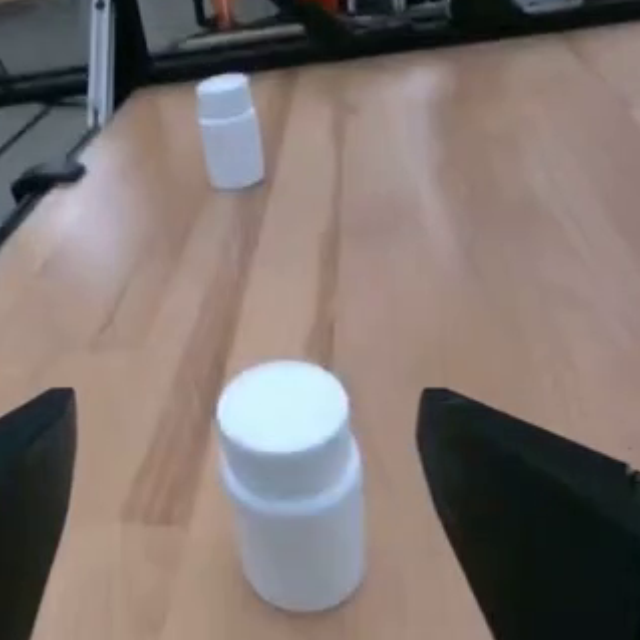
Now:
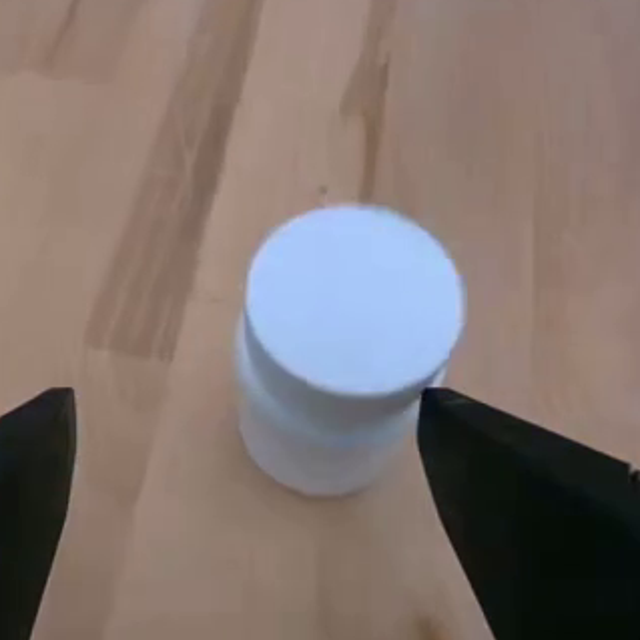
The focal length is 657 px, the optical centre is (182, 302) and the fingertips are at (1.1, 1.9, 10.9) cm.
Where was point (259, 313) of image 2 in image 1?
[228, 419]
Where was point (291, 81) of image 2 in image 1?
[267, 338]
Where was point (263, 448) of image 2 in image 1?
[258, 564]
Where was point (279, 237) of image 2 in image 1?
[239, 381]
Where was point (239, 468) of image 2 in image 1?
[247, 603]
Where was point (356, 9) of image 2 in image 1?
[309, 291]
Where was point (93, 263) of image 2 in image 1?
[125, 466]
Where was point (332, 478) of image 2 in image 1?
[320, 579]
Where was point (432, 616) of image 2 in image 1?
out of view
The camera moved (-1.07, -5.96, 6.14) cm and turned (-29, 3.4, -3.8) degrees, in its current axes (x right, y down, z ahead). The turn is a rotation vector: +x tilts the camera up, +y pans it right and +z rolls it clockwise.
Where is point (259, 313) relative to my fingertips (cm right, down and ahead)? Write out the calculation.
Match in image 1: (228, 419)
Lens distortion: small
With the camera's turn undone = (228, 419) rotated by (29, -3.4, 3.8) degrees = (193, 79)
Shift in y = 79 - 313 = -234 px
Pixels from centre = 79 - 302 = -223 px
Depth = (focal length × move down - pixels from centre × move ahead) / shift = (657 × (-5.96) - (-223) × 6.14) / (-234) = (-3915.72 - (-1369.22)) / (-234) = -2546.5 / (-234) = 10.9 cm
Right of the camera = (x - centre x) × depth / focal length = (259 - 182) × 10.9 / 657 = 1.3 cm
Down from the camera = (y - centre y) × depth / focal length = (313 - 302) × 10.9 / 657 = 0.2 cm
Offset = (right, down, depth) - fingertips = (1.3, 0.2, 10.9) - (1.1, 1.9, 10.9) = (0.2, -1.7, 0.0) cm
Between the fingers? maybe
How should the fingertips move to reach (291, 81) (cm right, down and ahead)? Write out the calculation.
Match in image 1: (267, 338)
Lens distortion: small
With the camera's turn undone = (267, 338) rotated by (29, -3.4, 3.8) degrees = (243, -10)
Shift in y = -10 - 81 = -91 px
Pixels from centre = -10 - 302 = -312 px
Depth = (focal length × move down - pixels from centre × move ahead) / shift = (657 × (-5.96) - (-312) × 6.14) / (-91) = (-3915.72 - (-1915.68)) / (-91) = -2000.04 / (-91) = 22.0 cm
Right of the camera = (x - centre x) × depth / focal length = (291 - 182) × 22.0 / 657 = 3.6 cm
Down from the camera = (y - centre y) × depth / focal length = (81 - 302) × 22.0 / 657 = -7.4 cm
Offset = (right, down, depth) - fingertips = (3.6, -7.4, 22.0) - (1.1, 1.9, 10.9) = (2.5, -9.3, 11.1) cm
Between the fingers? no
